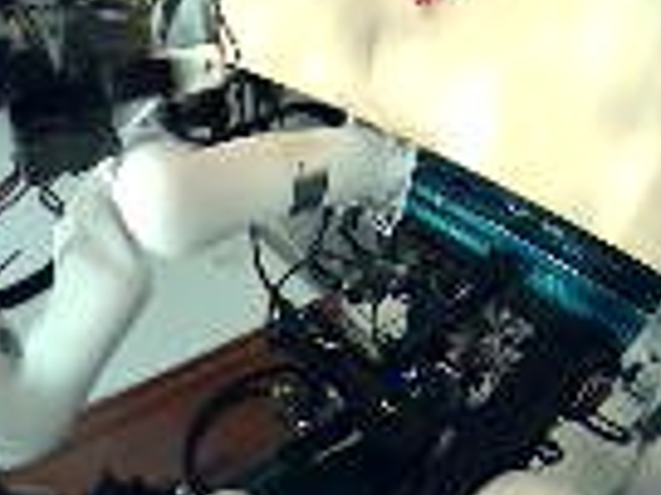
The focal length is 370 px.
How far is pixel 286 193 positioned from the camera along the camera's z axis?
380 mm

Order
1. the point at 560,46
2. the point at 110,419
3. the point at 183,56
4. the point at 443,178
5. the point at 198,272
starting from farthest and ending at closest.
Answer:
the point at 198,272, the point at 110,419, the point at 443,178, the point at 560,46, the point at 183,56

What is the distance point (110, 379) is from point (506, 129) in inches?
64.90

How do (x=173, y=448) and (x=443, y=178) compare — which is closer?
(x=443, y=178)

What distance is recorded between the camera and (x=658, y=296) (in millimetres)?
265

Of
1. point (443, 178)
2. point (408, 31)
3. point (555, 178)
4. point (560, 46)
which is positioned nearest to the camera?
point (560, 46)

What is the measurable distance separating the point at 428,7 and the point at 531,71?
5.11 inches

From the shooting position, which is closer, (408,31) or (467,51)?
(467,51)

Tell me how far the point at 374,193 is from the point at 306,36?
24.3cm

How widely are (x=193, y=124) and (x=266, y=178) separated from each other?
117.0cm

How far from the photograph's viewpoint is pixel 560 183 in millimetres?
277

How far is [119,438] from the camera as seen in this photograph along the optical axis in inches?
49.34

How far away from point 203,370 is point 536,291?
58.47 inches

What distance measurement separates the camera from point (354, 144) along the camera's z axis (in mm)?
430

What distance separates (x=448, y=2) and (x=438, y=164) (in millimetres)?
188

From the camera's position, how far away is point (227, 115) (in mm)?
1446

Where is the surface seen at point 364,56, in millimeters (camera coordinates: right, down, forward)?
(36, -226, 405)

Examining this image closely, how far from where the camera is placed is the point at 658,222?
0.22 meters

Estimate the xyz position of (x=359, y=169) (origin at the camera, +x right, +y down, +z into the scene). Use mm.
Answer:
(34, -93, 433)

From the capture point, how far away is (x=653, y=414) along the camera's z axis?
184mm

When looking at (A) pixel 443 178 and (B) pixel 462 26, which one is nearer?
(B) pixel 462 26

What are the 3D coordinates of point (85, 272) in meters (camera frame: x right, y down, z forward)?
(-0.217, 0.023, 0.299)

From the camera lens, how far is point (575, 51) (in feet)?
0.75
